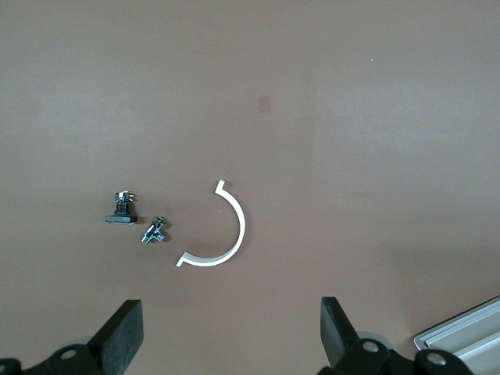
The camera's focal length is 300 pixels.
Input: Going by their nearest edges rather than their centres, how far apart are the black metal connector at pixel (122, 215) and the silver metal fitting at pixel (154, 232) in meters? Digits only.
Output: 0.028
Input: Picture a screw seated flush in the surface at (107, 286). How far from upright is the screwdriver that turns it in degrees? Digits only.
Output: 0
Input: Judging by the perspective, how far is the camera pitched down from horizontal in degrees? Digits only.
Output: 83
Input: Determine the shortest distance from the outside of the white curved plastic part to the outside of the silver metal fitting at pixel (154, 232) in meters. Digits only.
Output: 0.047
